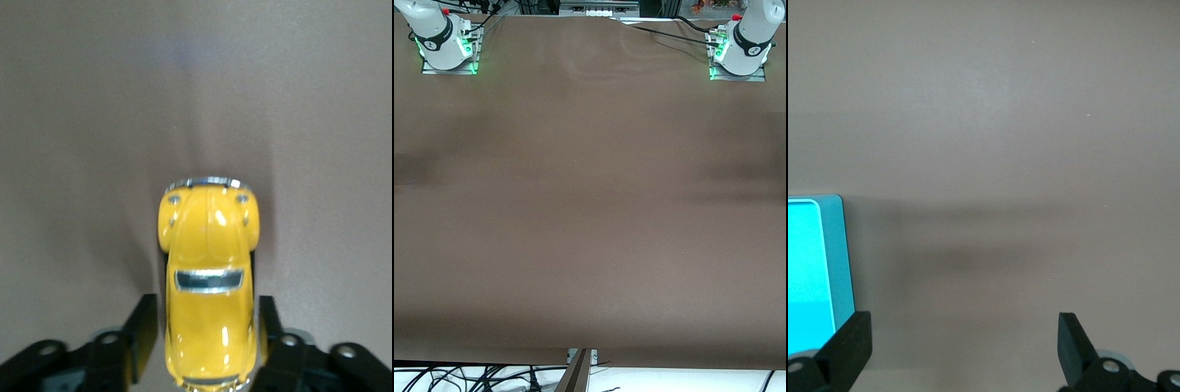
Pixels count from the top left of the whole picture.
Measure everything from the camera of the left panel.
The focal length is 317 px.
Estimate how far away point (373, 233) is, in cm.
16.3
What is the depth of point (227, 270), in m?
0.137
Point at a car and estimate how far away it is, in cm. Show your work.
Pixel: (208, 278)
Endpoints: (166, 284), (252, 284)
Span in the image = 252 - 166 = 86 px
Physical span: about 3.9 cm
Distance = focal length * physical span / span in the image = 317 * 3.9 / 86 = 14.4 cm
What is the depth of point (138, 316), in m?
0.134
